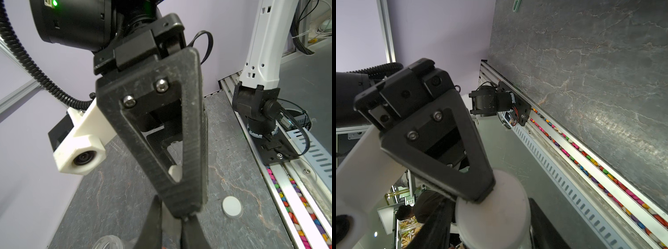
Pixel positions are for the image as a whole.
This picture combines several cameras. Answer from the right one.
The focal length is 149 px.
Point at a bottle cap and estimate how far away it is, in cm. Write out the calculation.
Pixel: (493, 215)
Edge pixels: (463, 242), (526, 193)
Span in the image = sqrt((526 - 463)^2 + (242 - 193)^2) = 80 px
Real span ≈ 4.0 cm
Distance from the camera = focal length * real span / span in the image = 149 * 4.0 / 80 = 7.5 cm
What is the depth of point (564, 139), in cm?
34.4
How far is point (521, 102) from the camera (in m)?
0.46
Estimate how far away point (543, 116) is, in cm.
39.1
